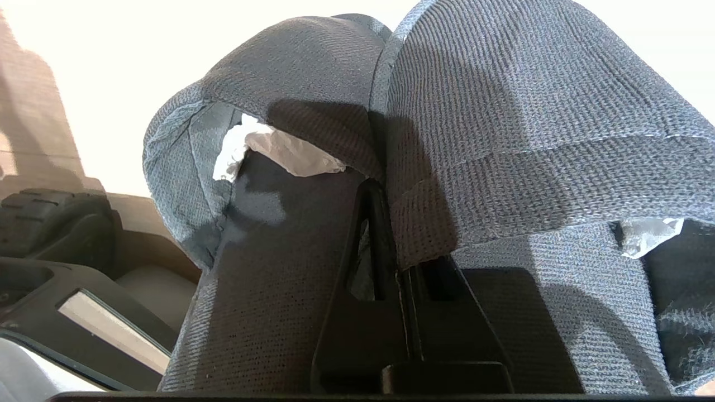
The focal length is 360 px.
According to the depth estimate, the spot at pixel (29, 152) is 16.6 inches from the camera.
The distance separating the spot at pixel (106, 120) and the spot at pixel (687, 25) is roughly 25.3 inches.
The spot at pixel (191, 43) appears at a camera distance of 14.9 inches.
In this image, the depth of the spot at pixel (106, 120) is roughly 16.1 inches.
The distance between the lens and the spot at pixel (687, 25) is 14.7 inches.
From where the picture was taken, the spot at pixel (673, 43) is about 15.0 inches away.
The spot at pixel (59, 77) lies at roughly 15.4 inches from the camera.
